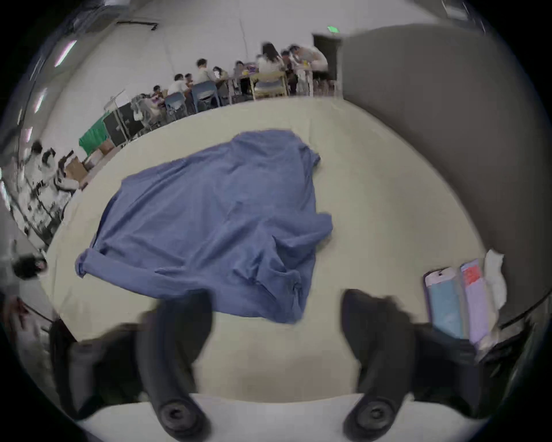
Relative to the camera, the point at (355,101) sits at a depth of 74.2cm.
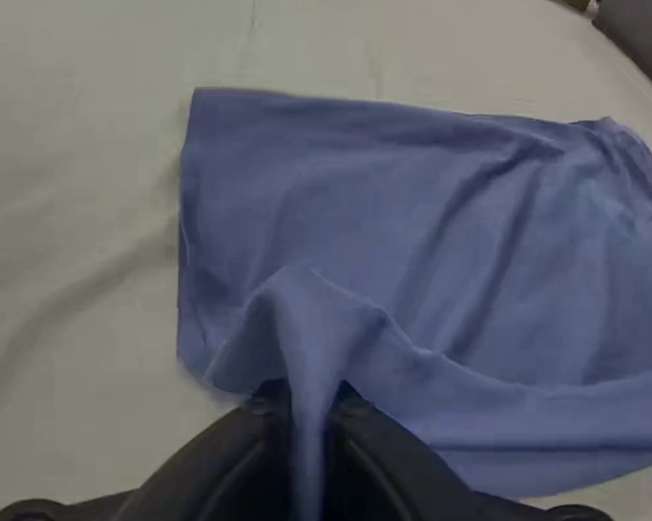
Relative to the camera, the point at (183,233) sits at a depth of 24.1cm.
